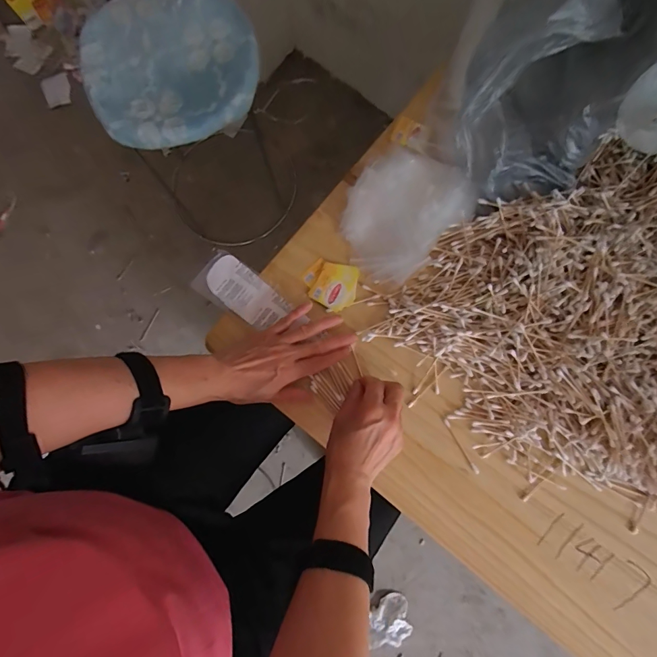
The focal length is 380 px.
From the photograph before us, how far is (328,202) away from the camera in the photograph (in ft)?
1.643

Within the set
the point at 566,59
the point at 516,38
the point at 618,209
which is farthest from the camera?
the point at 618,209

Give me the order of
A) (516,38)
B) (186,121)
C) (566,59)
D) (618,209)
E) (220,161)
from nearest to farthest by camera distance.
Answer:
1. (516,38)
2. (566,59)
3. (618,209)
4. (186,121)
5. (220,161)

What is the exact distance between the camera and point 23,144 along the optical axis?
41.11 inches

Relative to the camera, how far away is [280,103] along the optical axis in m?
1.031

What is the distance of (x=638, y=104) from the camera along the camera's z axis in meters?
0.347

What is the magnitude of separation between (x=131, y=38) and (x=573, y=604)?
1.000m

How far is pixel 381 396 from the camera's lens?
1.310 feet

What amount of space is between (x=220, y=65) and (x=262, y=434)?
586 mm

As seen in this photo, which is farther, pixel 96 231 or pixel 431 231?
pixel 96 231

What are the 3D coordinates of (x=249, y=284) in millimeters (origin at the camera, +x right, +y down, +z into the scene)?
(-102, -57, 487)

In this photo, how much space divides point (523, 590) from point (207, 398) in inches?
16.19

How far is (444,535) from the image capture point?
1.430ft

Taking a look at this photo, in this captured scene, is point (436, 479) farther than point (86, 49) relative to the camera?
No

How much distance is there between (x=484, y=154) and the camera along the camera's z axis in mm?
432

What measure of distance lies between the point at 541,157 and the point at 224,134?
83.9 centimetres

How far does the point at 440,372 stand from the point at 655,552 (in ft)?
1.001

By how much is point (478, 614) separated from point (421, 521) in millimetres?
620

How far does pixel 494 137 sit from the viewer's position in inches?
16.57

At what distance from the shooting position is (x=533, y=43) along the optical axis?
1.170 feet

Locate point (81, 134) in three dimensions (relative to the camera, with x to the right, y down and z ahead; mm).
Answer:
(-683, -537, 1049)

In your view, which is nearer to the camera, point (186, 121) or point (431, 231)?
point (431, 231)

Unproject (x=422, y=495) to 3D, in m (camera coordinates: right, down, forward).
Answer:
(0.110, 0.195, 0.442)
